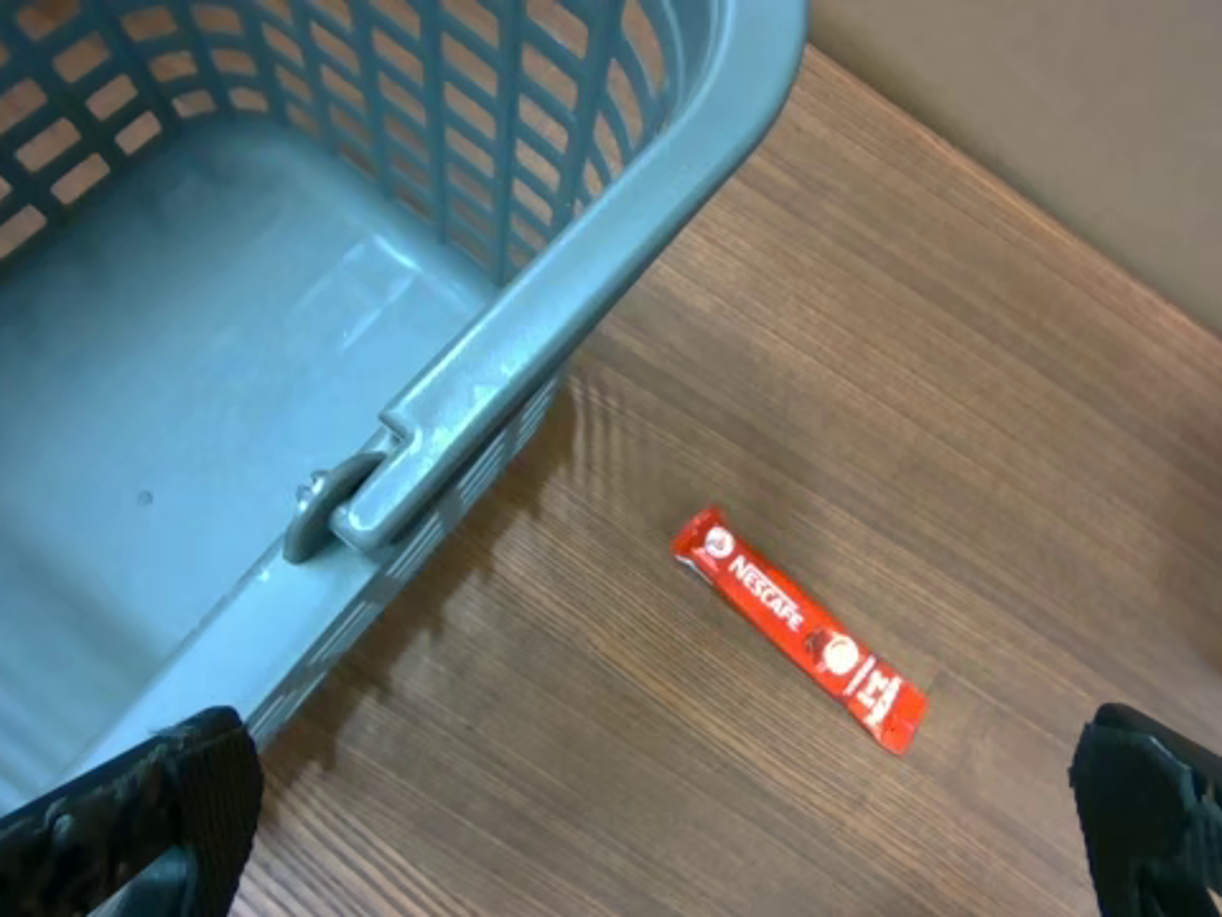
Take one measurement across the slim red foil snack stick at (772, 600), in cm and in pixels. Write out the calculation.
Actual size ≈ 15.8 cm
Opposite edges: (688, 523), (915, 731)
Apparent size = √((915 − 688)² + (731 − 523)²) = 308 px
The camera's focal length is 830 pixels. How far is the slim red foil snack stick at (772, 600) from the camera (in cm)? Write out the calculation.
Depth = focal length × actual size / apparent size = 830 × 15.8 / 308 = 42.6 cm
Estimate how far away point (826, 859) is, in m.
0.402
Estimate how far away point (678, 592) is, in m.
0.426
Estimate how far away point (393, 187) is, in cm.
41.4
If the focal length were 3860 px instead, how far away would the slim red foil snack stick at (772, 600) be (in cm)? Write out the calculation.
Depth = focal length × actual size / apparent size = 3860 × 15.8 / 308 = 198.0 cm
